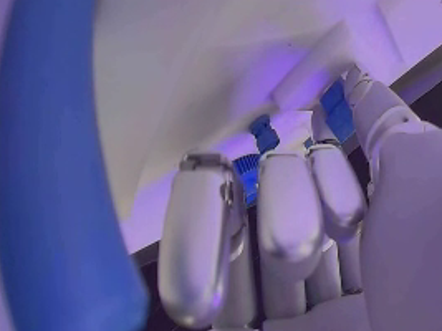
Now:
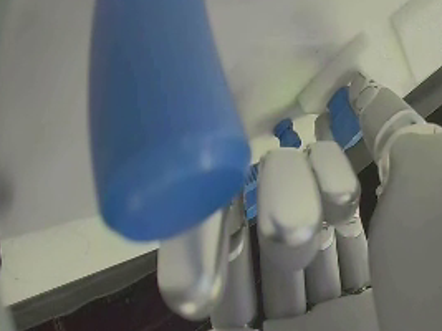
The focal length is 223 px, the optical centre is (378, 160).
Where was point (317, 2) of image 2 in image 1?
out of view
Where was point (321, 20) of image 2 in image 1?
[295, 9]
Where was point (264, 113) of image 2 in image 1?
[238, 110]
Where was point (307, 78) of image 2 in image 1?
[284, 71]
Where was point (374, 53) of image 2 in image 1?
[360, 40]
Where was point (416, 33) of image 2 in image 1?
[406, 18]
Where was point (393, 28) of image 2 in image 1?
[380, 13]
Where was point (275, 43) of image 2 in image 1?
[242, 39]
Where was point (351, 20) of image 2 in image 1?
[331, 6]
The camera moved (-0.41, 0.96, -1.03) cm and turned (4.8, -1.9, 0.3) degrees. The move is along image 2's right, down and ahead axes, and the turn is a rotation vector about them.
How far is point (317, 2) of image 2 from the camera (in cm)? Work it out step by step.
Match in image 1: out of view, so can't triangulate
Depth by eye: about 7.7 cm
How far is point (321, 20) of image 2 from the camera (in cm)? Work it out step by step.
Match in image 1: (295, 9)
Lens distortion: too large to triangulate
Depth by eye: about 8.7 cm
